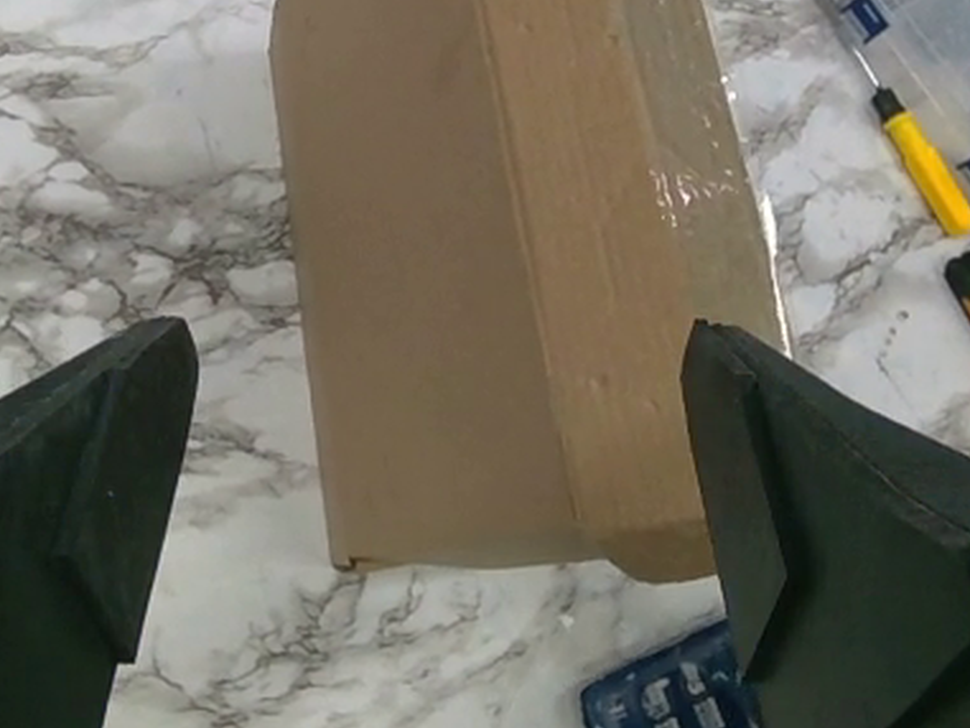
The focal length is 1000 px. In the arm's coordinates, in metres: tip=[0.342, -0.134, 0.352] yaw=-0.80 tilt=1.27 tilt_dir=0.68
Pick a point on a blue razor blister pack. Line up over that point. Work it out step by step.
Blue razor blister pack: pixel (673, 719)
Where the gripper would land: (255, 531)
Offset right in the image ≈ 0.196 m
Offset up in the image ≈ -0.081 m
Image right, in the arm's axes = (cos(yaw), sin(yaw)) = (cos(-0.80), sin(-0.80)) = (0.697, -0.717)
Image up, in the arm's axes = (-sin(yaw), cos(yaw)) = (0.717, 0.697)
Move = offset right × image right + offset up × image up = 0.196 × (0.697, -0.717) + (-0.081) × (0.717, 0.697) = (0.079, -0.197) m
Goal = tip + move = (0.342, -0.134) + (0.079, -0.197) = (0.421, -0.331) m
Distance to move = √(0.079² + (-0.197)²) = 0.212 m
Lined up before moving (within 0.02 m)? 0.212 ≥ 0.02, so no
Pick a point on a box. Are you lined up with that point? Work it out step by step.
Box: pixel (520, 202)
Where the gripper would land: (255, 531)
Offset right in the image ≈ 0.045 m
Offset up in the image ≈ 0.066 m
Image right, in the arm's axes = (cos(yaw), sin(yaw)) = (cos(-0.80), sin(-0.80)) = (0.697, -0.717)
Image up, in the arm's axes = (-sin(yaw), cos(yaw)) = (0.717, 0.697)
Move = offset right × image right + offset up × image up = 0.045 × (0.697, -0.717) + 0.066 × (0.717, 0.697) = (0.079, 0.014) m
Goal = tip + move = (0.342, -0.134) + (0.079, 0.014) = (0.421, -0.120) m
Distance to move = √(0.079² + 0.014²) = 0.080 m
Lined up (within 0.02 m)? 0.080 ≥ 0.02, so no
